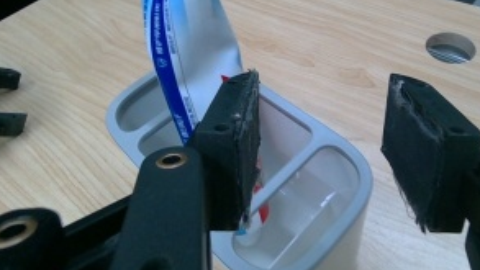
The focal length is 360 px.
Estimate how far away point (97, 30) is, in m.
0.457
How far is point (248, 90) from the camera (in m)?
0.097
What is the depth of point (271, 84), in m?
0.361
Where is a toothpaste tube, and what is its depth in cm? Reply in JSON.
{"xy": [189, 36], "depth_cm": 16.0}
